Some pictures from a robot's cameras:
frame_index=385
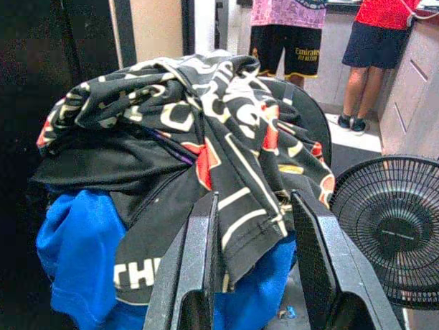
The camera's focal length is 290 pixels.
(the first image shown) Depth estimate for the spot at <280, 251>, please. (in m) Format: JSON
{"estimate_m": 0.226}

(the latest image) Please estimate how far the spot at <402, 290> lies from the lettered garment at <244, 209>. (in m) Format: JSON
{"estimate_m": 0.612}

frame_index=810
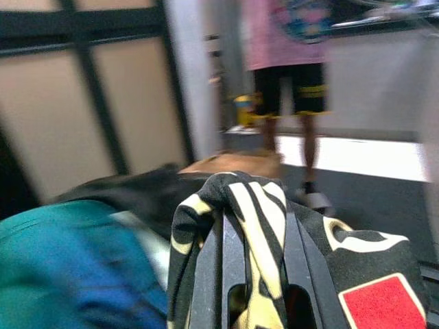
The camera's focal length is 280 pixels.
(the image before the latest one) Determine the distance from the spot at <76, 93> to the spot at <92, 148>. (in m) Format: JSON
{"estimate_m": 0.053}

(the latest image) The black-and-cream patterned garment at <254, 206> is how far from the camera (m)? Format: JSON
{"estimate_m": 0.085}

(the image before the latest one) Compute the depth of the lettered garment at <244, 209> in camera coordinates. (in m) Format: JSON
{"estimate_m": 0.204}

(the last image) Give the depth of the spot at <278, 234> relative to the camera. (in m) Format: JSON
{"estimate_m": 0.079}

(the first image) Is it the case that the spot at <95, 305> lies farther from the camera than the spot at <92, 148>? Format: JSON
{"estimate": false}

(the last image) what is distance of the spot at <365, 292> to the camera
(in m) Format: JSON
{"estimate_m": 0.102}

